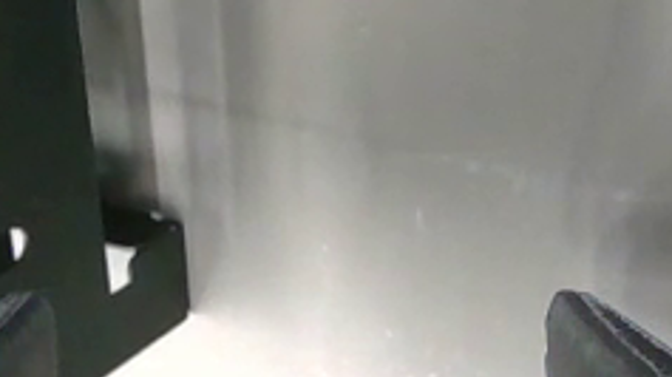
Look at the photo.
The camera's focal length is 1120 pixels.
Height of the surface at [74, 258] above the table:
2.7 centimeters
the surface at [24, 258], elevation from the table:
3.7 centimeters
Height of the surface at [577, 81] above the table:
0.0 centimeters
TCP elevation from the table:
3.0 centimeters
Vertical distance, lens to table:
13.3 centimeters
